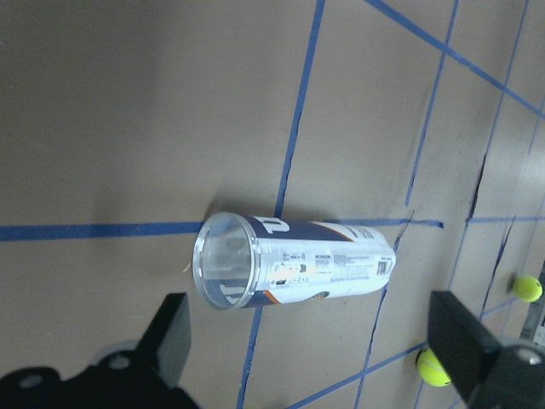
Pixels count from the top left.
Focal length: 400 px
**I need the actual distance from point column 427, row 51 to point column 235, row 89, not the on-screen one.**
approx. 30.0 centimeters

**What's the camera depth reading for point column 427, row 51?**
approx. 50.1 centimeters

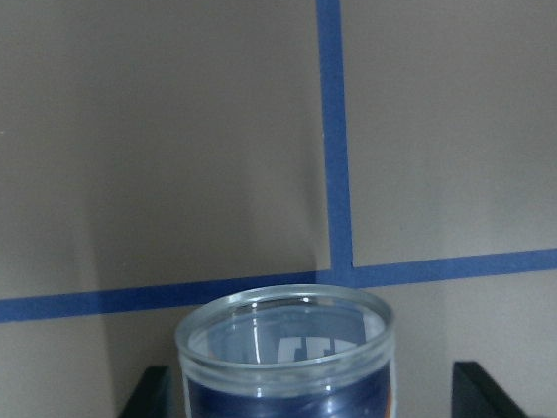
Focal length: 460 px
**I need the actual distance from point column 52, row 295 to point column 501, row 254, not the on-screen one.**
approx. 19.6 centimeters

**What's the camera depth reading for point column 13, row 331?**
approx. 18.9 centimeters

